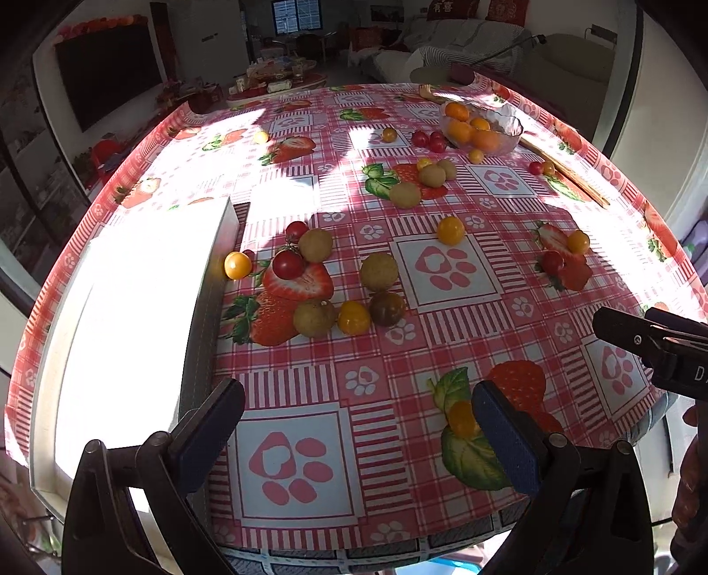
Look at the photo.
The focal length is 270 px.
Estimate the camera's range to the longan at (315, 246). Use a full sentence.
The picture puts the longan at (315, 246) at a depth of 19.0 cm.
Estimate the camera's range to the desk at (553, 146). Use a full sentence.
The picture puts the desk at (553, 146) at a depth of 33.5 cm.
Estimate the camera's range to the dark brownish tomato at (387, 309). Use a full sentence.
The picture puts the dark brownish tomato at (387, 309) at a depth of 16.2 cm.
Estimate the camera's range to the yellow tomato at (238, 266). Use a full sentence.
The picture puts the yellow tomato at (238, 266) at a depth of 18.8 cm.
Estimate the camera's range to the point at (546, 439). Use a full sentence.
The picture puts the point at (546, 439) at a depth of 6.0 cm.
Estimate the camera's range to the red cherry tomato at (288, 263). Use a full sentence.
The picture puts the red cherry tomato at (288, 263) at a depth of 18.6 cm.
